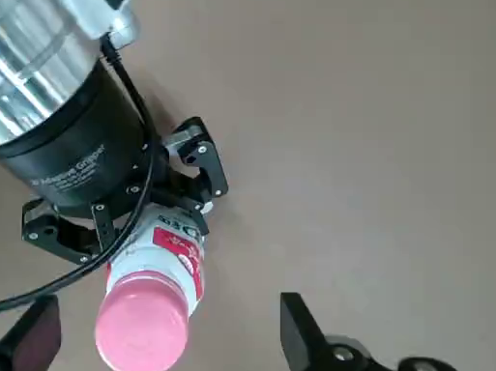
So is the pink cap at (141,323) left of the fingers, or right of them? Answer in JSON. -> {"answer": "left"}
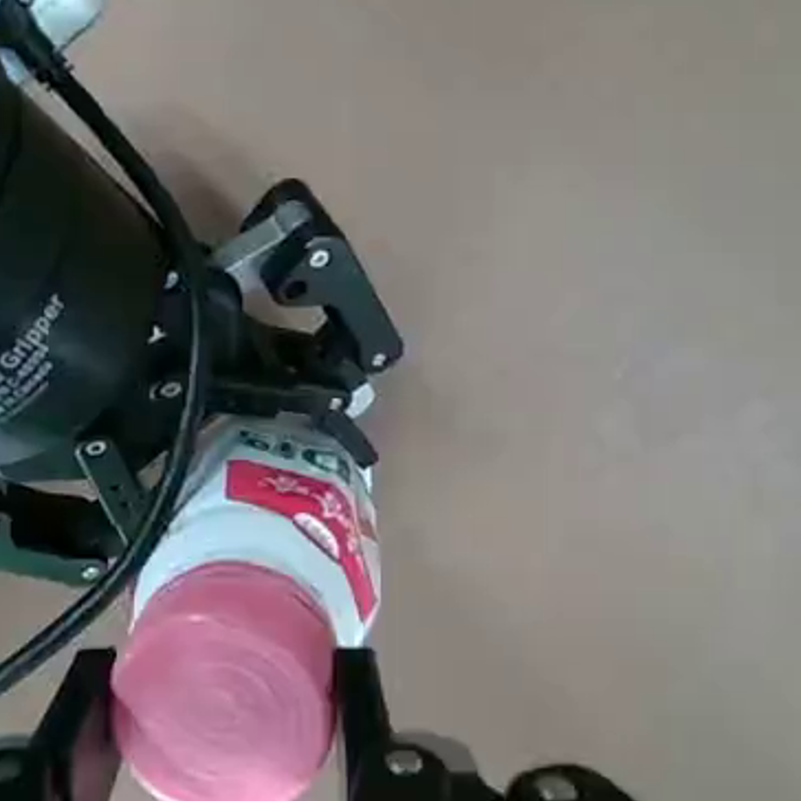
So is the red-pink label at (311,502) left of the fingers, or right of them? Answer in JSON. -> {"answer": "right"}
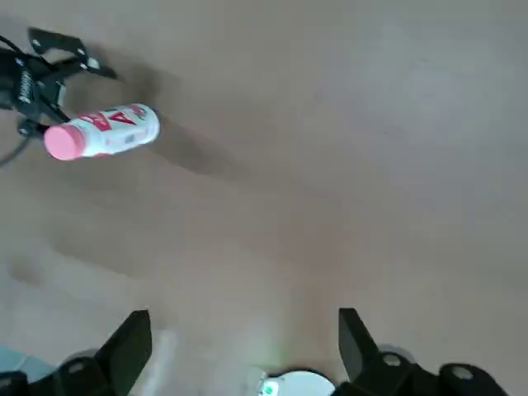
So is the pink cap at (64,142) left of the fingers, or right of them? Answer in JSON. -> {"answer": "left"}
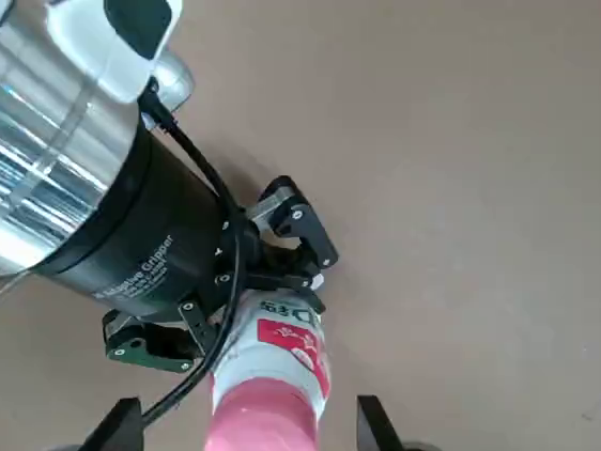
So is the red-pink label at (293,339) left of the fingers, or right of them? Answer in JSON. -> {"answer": "right"}
